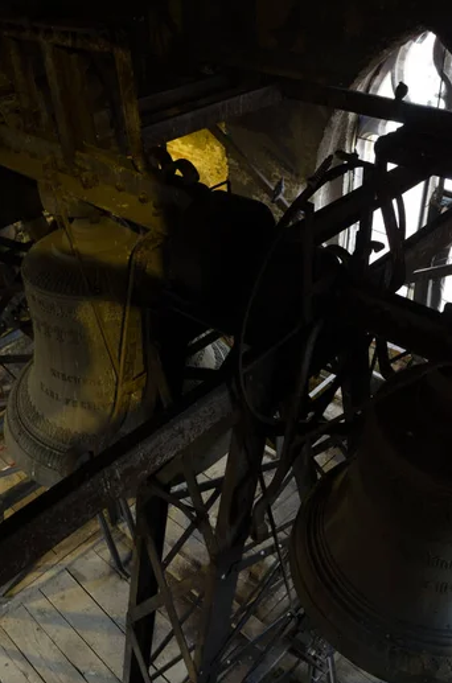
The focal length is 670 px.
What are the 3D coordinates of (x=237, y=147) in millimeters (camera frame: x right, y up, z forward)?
(115, 2007, 6920)

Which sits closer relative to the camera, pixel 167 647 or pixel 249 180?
pixel 167 647

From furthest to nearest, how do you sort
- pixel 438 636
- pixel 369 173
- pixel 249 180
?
pixel 249 180
pixel 369 173
pixel 438 636

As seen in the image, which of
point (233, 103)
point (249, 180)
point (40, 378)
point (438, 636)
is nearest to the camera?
point (438, 636)

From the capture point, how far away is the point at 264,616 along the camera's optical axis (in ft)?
16.6

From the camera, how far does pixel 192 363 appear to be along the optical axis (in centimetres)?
296

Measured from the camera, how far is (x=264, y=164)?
22.1 feet

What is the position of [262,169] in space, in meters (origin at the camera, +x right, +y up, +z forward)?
(0.37, 1.75, 6.80)

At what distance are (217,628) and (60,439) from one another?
3.52ft

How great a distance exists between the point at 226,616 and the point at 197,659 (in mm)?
328

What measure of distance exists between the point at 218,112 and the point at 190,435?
298 centimetres

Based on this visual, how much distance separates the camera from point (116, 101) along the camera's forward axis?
2.83 meters

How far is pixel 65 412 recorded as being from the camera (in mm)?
2607

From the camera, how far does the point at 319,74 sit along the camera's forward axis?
554 centimetres

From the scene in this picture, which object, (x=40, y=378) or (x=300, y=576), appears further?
(x=40, y=378)

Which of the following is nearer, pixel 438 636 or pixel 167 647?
pixel 438 636

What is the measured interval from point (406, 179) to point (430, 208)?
4.83 meters

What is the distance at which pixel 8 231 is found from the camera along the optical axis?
236 inches

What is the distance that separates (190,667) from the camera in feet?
9.93

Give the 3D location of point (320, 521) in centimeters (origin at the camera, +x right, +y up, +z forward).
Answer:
(29, -54, 201)

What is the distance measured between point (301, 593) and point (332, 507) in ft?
0.86

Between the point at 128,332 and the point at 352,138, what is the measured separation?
4837mm

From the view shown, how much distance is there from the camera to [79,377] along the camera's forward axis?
8.25ft
